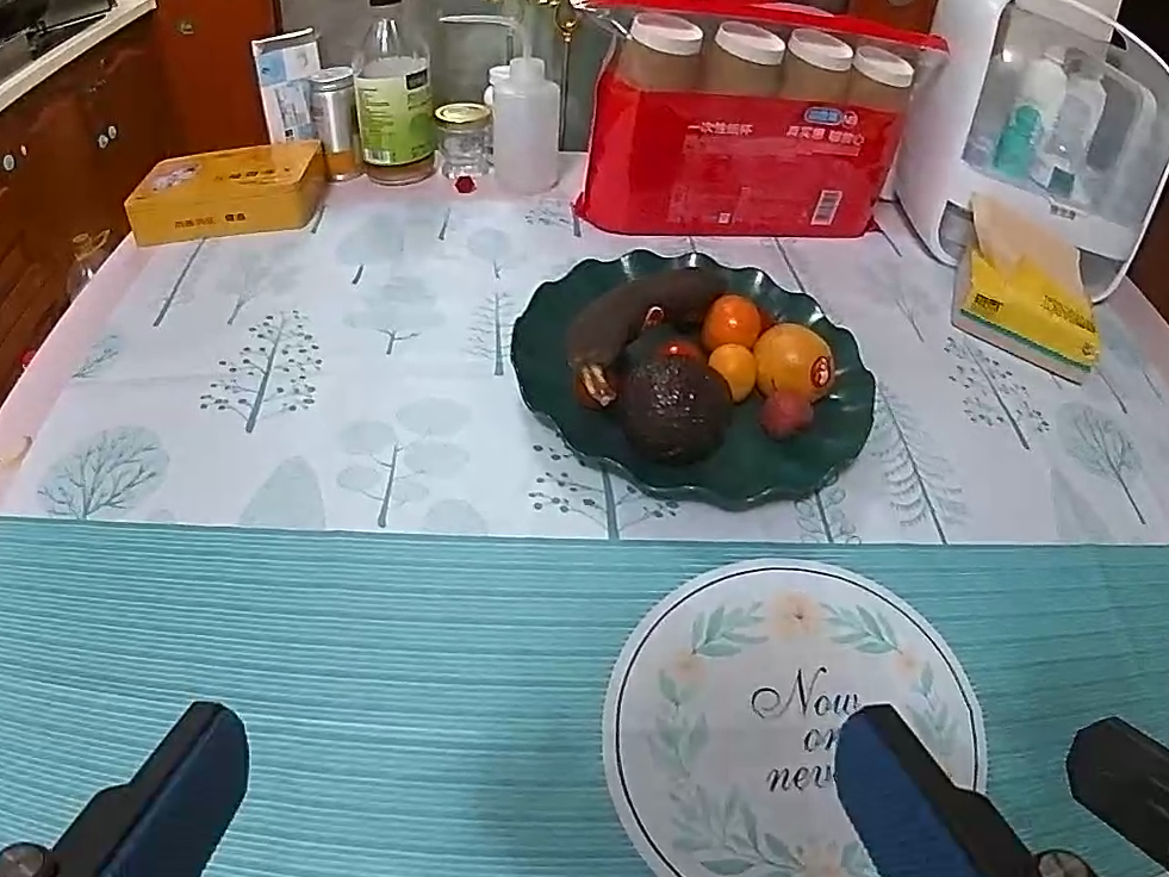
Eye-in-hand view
- To get the red package onto the dark green scalloped plate at pixel (752, 471), is the required image direction down or up?
- Down
- Quick one: the avocado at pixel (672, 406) narrower than 10 cm? Yes or no?
- Yes
- Image question: is the red package up or down from the avocado?
- Up
